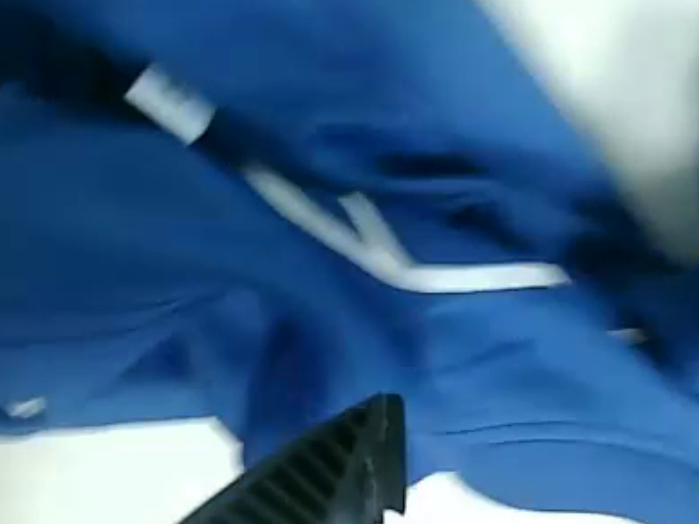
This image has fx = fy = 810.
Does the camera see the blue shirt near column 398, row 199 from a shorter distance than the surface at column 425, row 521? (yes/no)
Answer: Yes.
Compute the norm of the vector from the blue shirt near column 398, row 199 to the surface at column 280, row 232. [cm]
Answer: 2.7
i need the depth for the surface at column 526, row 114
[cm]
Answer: 17.0
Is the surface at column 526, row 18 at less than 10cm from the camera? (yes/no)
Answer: No.
